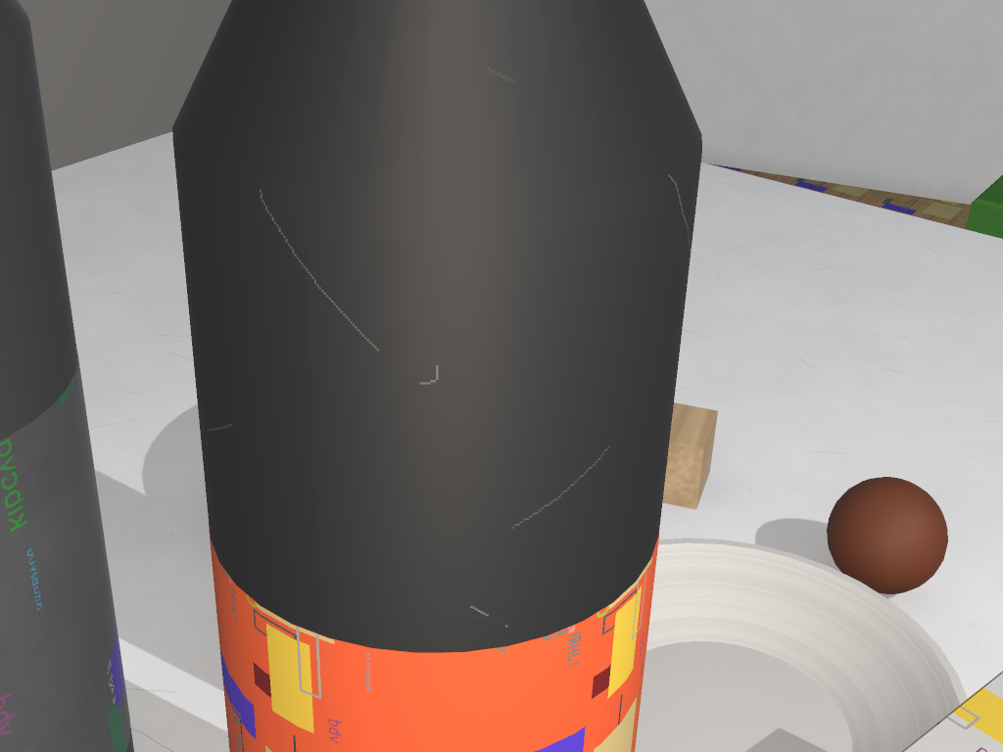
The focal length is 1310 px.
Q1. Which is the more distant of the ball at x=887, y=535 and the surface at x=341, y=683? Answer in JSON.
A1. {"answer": "ball at x=887, y=535"}

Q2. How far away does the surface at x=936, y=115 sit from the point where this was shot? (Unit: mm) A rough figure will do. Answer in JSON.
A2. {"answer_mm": 2635}

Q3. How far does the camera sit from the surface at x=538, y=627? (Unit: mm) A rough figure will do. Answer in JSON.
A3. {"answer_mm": 223}

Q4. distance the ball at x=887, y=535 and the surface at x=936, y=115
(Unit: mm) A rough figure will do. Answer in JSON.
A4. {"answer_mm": 2370}

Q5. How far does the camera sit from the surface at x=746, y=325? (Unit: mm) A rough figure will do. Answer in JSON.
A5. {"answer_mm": 675}

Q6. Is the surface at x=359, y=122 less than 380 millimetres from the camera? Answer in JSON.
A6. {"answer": true}

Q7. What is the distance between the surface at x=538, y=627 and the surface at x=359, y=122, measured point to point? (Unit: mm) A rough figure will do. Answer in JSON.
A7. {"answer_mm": 92}

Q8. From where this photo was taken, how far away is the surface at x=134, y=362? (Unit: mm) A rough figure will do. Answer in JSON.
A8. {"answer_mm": 620}

